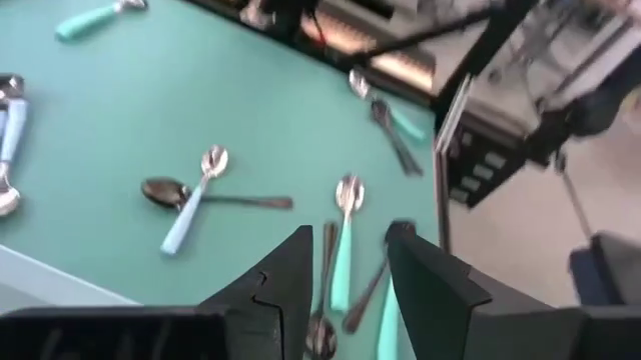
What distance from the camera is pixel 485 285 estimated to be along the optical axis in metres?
0.07

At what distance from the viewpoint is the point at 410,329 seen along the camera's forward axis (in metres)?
0.09

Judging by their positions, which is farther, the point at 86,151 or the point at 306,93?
the point at 306,93

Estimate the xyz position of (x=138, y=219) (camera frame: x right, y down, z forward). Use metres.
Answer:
(-0.189, 0.037, 0.331)

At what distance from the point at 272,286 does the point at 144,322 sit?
0.03 meters

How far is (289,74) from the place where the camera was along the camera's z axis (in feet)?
1.93

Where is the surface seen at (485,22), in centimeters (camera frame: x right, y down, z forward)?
(29.1, -28.9, 57.8)

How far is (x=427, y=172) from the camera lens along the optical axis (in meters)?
0.55

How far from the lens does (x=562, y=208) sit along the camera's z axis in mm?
2253

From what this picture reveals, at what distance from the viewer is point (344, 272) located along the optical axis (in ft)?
1.20

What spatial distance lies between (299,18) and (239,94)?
0.23m

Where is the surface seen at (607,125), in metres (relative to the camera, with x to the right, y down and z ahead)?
(0.528, -0.107, 0.596)

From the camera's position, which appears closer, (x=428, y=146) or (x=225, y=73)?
(x=225, y=73)

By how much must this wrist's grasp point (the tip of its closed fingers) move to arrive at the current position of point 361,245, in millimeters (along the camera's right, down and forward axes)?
(37, 59, 299)

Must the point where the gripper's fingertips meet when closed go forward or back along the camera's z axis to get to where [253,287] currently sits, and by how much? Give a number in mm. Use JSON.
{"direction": "back", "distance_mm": 45}

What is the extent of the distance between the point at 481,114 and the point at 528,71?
342.9cm

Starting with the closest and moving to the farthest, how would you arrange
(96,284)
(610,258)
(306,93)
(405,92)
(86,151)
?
(96,284) < (86,151) < (306,93) < (405,92) < (610,258)

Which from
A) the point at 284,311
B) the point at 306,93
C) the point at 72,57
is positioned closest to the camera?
the point at 284,311

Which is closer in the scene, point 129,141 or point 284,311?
point 284,311

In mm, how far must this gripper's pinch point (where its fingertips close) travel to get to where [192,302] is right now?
249

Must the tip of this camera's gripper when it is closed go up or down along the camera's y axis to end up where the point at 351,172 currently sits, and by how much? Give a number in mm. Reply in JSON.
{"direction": "up", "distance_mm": 35}

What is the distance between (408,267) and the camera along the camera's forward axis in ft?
0.29

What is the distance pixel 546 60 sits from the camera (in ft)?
11.10

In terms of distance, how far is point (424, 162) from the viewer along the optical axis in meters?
0.56

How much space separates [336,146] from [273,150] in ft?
0.34

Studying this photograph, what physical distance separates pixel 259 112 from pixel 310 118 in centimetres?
8.4

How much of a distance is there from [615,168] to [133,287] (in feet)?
13.04
